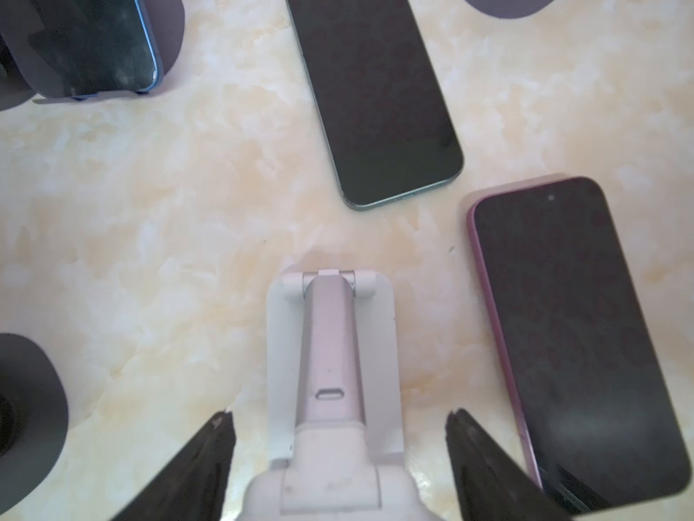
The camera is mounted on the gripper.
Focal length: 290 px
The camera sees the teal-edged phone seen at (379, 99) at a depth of 17 cm.
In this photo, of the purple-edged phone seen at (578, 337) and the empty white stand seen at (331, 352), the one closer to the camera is the empty white stand.
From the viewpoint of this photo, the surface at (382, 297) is 16 cm away.
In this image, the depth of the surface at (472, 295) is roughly 16 cm.
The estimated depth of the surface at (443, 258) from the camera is 16 cm.
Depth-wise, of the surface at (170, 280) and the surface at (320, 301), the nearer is the surface at (320, 301).
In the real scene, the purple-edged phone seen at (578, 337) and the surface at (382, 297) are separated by 10 cm, point to point.
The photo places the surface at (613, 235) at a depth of 15 cm.
